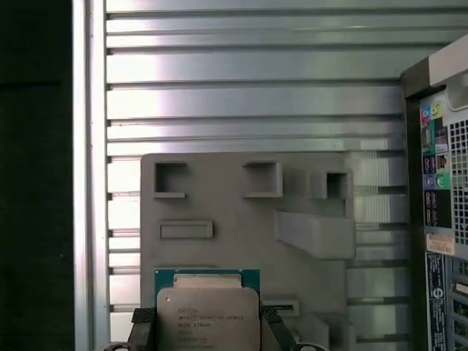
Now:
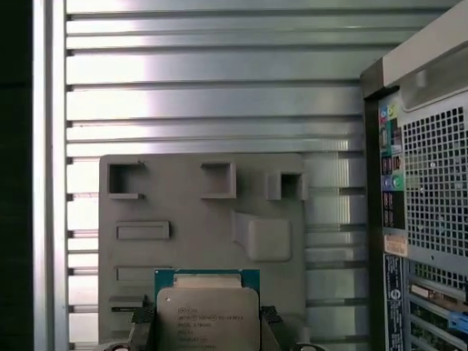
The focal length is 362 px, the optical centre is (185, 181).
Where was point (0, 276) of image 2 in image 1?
[13, 276]
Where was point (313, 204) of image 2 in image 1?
[354, 203]
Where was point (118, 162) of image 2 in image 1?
[163, 161]
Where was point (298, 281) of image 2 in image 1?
[339, 280]
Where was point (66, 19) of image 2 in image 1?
[106, 18]
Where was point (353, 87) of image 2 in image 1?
[394, 87]
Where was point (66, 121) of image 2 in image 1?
[106, 120]
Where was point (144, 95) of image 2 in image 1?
[184, 94]
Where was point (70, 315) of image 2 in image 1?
[111, 315]
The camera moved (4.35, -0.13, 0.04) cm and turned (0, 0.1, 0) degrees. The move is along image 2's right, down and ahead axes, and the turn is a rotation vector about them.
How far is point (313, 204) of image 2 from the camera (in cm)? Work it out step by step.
Match in image 1: (354, 203)
Lens distortion: small
Corrected for the turn = (354, 203) rotated by (0, -0.1, 0) degrees = (353, 203)
Parallax in x = 353 - 313 = 40 px
Pixels from centre = 353 - 185 = 168 px
Depth = (focal length × move right - pixels from centre × move ahead) / parallax = (362 × 4.35 - 168 × 0.04) / 40 = (1574.7 - 6.72) / 40 = 1567.98 / 40 = 39.2 cm
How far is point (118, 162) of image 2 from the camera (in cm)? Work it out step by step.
Match in image 1: (163, 161)
Lens distortion: small
Corrected for the turn = (163, 161) rotated by (0, -0.1, 0) degrees = (162, 161)
Parallax in x = 162 - 118 = 44 px
Pixels from centre = 162 - 185 = -23 px
Depth = (focal length × move right - pixels from centre × move ahead) / parallax = (362 × 4.35 - (-23) × 0.04) / 44 = (1574.7 - (-0.92)) / 44 = 1575.62 / 44 = 35.8 cm
